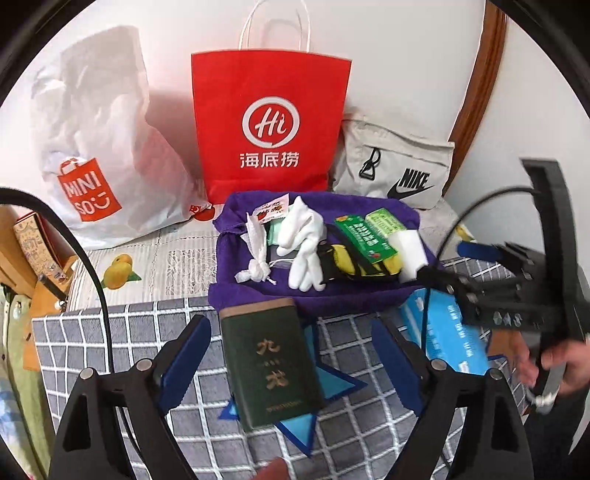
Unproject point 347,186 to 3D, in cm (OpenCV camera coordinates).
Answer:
(11.1, -13.6, 41.7)

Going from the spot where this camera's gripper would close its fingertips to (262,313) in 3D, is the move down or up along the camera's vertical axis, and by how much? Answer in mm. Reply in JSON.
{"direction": "down", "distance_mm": 21}

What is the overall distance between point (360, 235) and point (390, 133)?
0.704ft

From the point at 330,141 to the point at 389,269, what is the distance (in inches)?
8.80

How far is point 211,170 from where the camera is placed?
0.341 meters

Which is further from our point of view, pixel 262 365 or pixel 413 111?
pixel 413 111

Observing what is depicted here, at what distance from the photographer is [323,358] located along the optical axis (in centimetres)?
25.2

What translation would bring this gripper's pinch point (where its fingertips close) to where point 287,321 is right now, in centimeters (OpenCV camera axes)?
(-0.4, 2.9, 8.5)

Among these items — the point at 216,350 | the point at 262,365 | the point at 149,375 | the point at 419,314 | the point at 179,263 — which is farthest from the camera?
the point at 179,263

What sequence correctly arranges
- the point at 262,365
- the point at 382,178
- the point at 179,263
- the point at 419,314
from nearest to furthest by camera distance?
the point at 262,365 < the point at 419,314 < the point at 179,263 < the point at 382,178

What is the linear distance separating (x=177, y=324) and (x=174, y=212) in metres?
0.179

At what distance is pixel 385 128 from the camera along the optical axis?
0.350 meters

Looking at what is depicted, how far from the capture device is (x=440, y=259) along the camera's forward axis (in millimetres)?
383

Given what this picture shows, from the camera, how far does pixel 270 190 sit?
390mm

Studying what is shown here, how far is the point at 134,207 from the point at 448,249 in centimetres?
58.3

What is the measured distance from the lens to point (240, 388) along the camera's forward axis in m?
0.171

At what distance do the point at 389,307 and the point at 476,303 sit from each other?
201mm

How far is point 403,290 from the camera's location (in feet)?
0.920

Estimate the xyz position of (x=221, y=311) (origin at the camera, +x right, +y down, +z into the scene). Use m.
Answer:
(-0.069, 0.055, 0.214)

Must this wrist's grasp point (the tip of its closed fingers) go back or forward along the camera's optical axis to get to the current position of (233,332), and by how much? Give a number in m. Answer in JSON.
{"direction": "forward", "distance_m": 0.071}

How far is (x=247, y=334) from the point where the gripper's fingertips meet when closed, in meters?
0.090

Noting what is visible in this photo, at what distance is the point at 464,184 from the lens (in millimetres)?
564

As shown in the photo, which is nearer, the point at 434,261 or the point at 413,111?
the point at 434,261

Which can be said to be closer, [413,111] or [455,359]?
[455,359]

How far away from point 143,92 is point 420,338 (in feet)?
1.579

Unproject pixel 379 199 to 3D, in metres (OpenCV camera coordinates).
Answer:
(0.174, -0.112, 0.412)

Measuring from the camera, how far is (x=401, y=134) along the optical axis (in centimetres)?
36.1
